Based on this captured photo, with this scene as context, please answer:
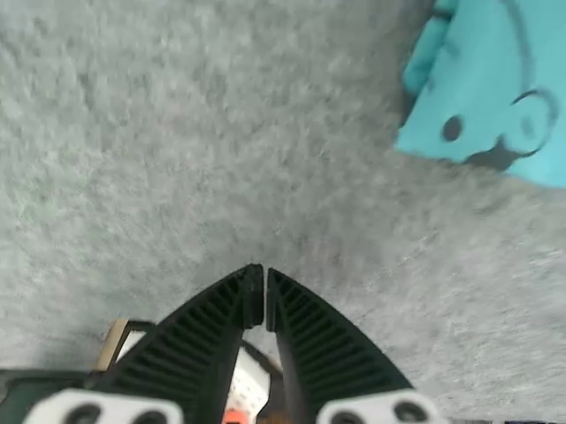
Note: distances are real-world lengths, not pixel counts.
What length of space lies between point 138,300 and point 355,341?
0.188 meters

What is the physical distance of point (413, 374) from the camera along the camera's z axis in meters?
0.266

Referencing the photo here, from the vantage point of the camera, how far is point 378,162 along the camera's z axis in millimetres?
195

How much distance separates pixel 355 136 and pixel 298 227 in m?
0.058

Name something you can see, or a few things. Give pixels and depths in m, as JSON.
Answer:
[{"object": "turquoise shirt", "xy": [490, 84], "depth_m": 0.156}]

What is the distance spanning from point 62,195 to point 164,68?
93mm

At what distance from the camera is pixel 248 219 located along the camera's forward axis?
0.215 metres

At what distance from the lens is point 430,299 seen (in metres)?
0.234

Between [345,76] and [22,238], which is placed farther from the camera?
[22,238]

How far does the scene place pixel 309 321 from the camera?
0.106 m

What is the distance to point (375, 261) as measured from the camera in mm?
223

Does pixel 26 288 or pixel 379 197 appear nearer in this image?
pixel 379 197

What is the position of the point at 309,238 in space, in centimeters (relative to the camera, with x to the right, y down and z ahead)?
(0.9, 1.4, 21.8)

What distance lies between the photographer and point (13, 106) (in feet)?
0.631

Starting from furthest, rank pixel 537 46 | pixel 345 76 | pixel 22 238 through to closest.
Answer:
pixel 22 238 > pixel 345 76 > pixel 537 46

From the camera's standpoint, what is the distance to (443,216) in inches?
8.17

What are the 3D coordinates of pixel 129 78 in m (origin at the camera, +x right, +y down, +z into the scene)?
(-0.074, -0.061, 0.183)
